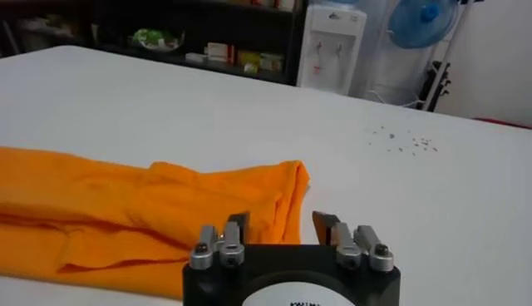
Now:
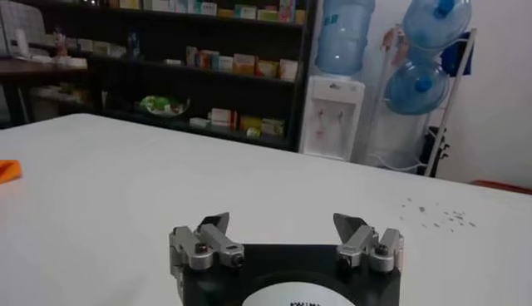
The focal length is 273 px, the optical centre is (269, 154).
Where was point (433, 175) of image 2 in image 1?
[432, 110]
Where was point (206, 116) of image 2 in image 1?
[202, 51]
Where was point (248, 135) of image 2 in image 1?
[246, 70]
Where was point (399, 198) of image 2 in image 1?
[373, 125]
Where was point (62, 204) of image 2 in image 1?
[59, 128]
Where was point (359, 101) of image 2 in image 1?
[359, 33]
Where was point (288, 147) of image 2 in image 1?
[285, 82]
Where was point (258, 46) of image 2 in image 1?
out of view
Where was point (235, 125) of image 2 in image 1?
[232, 61]
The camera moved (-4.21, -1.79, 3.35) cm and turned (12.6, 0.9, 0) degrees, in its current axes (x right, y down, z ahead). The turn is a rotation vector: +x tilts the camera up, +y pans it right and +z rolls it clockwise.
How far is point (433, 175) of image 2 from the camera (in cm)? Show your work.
Same point in image 1: (432, 110)
Lens distortion: small
With the camera's turn undone = (432, 110) rotated by (-12.6, -0.9, 0) degrees = (425, 171)
Shift in x = 425 - 433 = -8 px, too small to triangulate
Depth: about 167.3 cm
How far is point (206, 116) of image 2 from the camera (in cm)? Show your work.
Same point in image 1: (202, 51)
Lens distortion: small
With the camera's turn undone = (202, 51) rotated by (-12.6, -0.9, 0) degrees = (201, 115)
Shift in x = 201 - 206 = -5 px, too small to triangulate
Depth: about 205.7 cm
